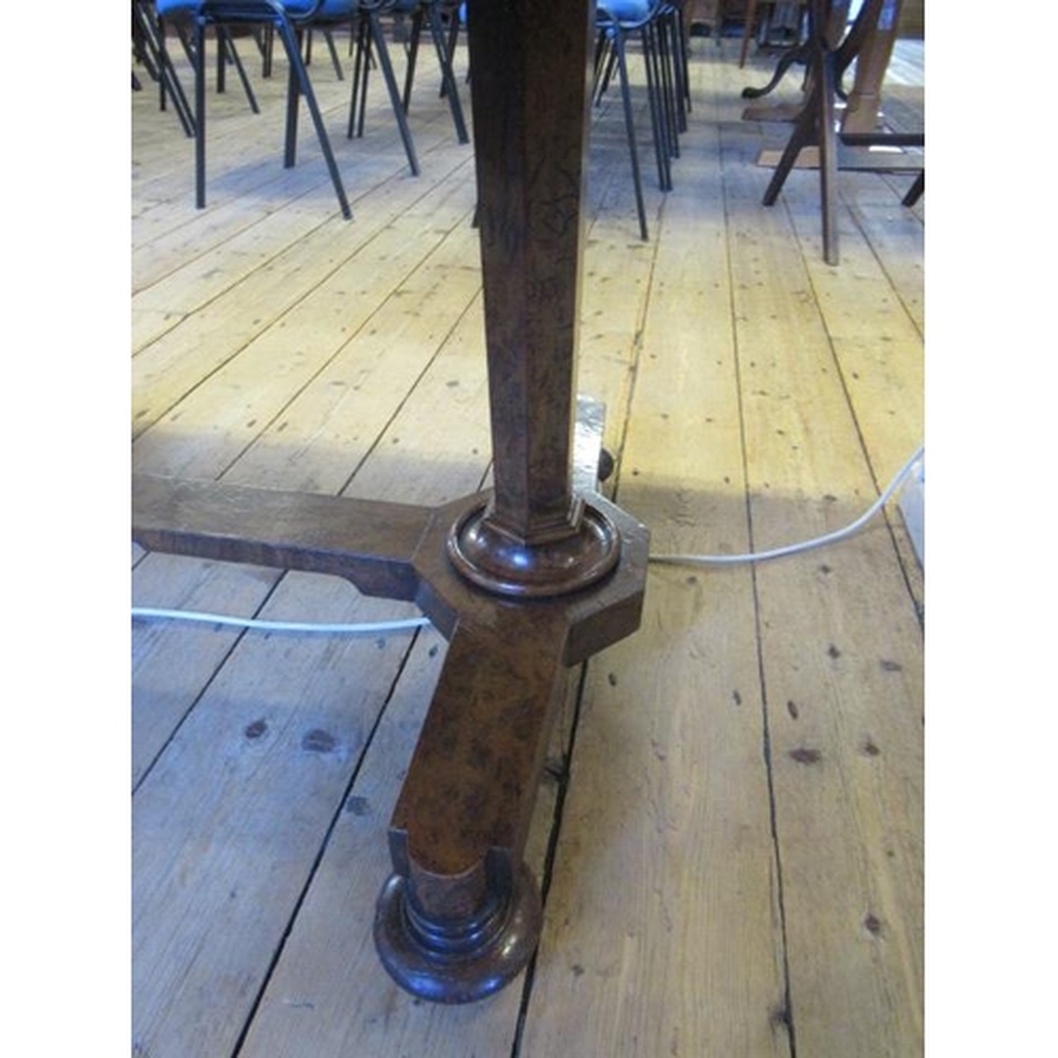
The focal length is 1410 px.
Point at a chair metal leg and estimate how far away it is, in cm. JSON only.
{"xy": [631, 132], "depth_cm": 254.9}
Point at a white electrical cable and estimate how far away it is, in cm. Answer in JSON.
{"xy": [665, 561], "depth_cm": 148.0}
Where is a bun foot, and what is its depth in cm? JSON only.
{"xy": [458, 942], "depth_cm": 106.0}
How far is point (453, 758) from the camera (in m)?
1.086
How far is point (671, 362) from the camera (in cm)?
195.8
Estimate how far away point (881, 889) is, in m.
1.136
